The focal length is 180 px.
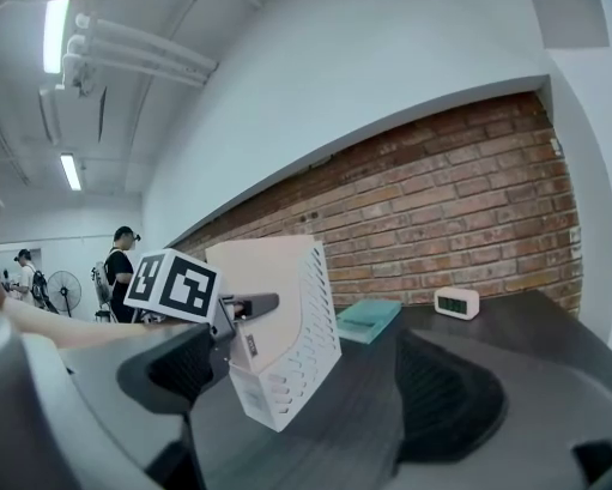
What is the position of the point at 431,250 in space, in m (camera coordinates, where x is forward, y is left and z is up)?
(0.582, -0.453, -0.025)

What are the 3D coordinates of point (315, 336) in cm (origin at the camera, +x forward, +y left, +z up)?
(37.1, -2.2, -19.8)

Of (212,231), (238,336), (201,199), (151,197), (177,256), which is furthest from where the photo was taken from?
(151,197)

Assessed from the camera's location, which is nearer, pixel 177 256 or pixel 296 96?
pixel 177 256

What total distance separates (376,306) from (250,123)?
1109mm

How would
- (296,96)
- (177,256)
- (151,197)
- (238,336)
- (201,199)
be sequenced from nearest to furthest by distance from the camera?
(177,256), (238,336), (296,96), (201,199), (151,197)

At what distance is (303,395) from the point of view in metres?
0.302

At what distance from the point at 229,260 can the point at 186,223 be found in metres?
1.625

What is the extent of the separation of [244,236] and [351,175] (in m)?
0.794

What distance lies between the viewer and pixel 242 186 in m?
0.951

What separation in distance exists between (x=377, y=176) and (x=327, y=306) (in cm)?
53.5

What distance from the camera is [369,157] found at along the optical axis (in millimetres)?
674

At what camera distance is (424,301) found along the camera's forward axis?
606mm

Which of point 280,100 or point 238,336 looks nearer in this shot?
point 238,336

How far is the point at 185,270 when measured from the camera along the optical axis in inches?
6.54

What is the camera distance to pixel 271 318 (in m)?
0.286

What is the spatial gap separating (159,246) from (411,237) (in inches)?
119.85

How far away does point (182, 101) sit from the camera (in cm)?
158.8

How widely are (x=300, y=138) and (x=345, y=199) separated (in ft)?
1.085

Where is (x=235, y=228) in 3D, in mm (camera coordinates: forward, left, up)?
(1243, 509, 119)

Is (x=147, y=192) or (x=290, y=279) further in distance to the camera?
(x=147, y=192)

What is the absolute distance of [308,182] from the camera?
0.855 metres

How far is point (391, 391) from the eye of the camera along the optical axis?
0.282 metres
